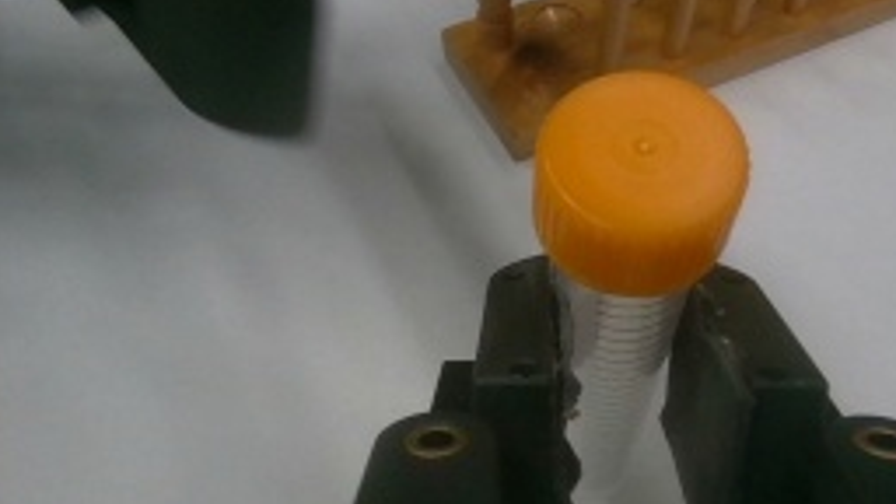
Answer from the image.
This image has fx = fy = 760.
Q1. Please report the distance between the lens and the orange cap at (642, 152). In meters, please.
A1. About 0.061 m.

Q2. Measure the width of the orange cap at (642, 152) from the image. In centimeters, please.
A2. My estimate is 1.7 cm.

